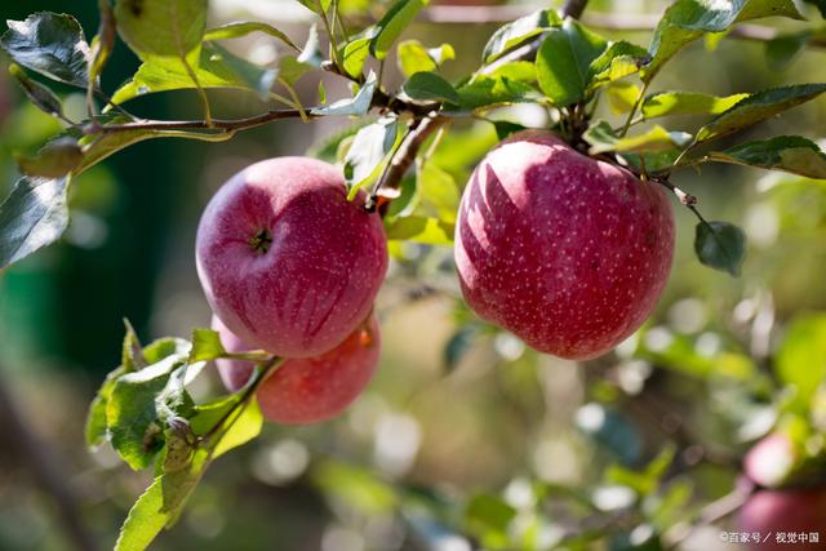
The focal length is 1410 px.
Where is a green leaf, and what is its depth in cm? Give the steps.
Position in the image: (204, 72)
Edges: (115, 92), (275, 70)
Apparent span = sqrt((275 - 115)**2 + (92 - 70)**2) = 162 px
True span ~ 5.6 cm
Distance = focal length * true span / apparent span = 1410 * 5.6 / 162 = 48.7 cm
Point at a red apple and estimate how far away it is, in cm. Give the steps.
Position in the image: (560, 247)
Edges: (475, 169), (643, 319)
Apparent span = sqrt((643 - 475)**2 + (319 - 169)**2) = 225 px
True span ~ 8.0 cm
Distance = focal length * true span / apparent span = 1410 * 8.0 / 225 = 50.1 cm
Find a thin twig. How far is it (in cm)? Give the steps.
Position in the image: (405, 156)
Edges: (365, 208), (436, 114)
Apparent span = sqrt((436 - 365)**2 + (208 - 114)**2) = 118 px
True span ~ 4.6 cm
Distance = focal length * true span / apparent span = 1410 * 4.6 / 118 = 55.0 cm
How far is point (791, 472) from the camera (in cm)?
71.5
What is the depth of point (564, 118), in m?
0.52
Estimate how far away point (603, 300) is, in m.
0.50
